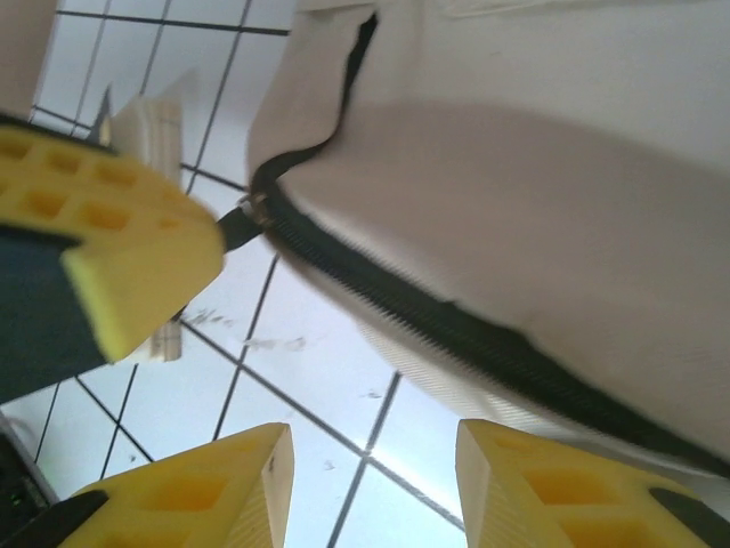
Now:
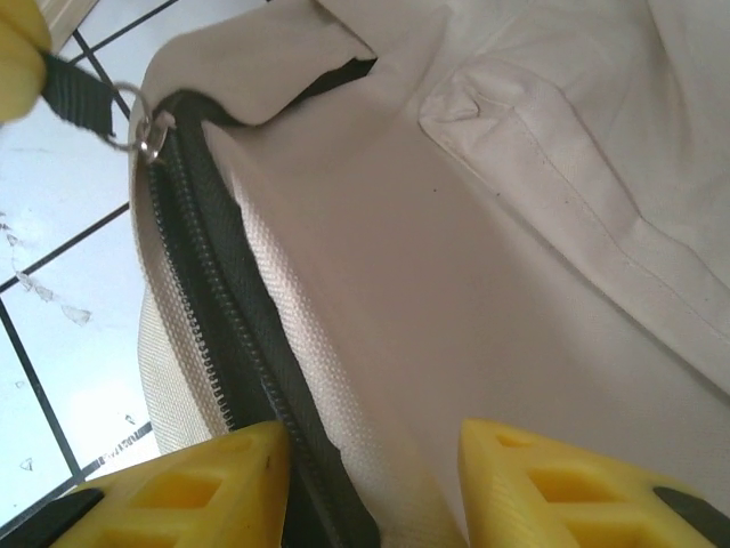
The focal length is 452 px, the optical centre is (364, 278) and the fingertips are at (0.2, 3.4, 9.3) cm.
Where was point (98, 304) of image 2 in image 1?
[302, 328]
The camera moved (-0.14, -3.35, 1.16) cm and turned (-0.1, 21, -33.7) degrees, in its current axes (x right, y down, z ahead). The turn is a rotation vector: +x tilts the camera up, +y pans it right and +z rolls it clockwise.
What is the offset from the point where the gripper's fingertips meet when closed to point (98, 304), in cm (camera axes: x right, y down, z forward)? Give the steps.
Same point in image 1: (302, 328)
Lens distortion: small
Without the rotation = (302, 328) rotated by (0.1, -21, 33.7) degrees = (105, 233)
Shift in y = 233 − 304 = -71 px
Pixels from centre = 233 − 278 = -45 px
Depth = (focal length × move down − pixels from centre × move ahead) / shift = (452 × (-3.35) − (-45) × 1.16) / (-71) = (-1514.2 − (-52.2)) / (-71) = -1462 / (-71) = 20.6 cm
Right of the camera ≈ -12.3 cm
Down from the camera ≈ 1.2 cm
Offset = (right, down, depth) − fingertips = (-12.3, 1.2, 20.6) − (0.2, 3.4, 9.3) = (-12.5, -2.2, 11.3) cm
Between the fingers? no
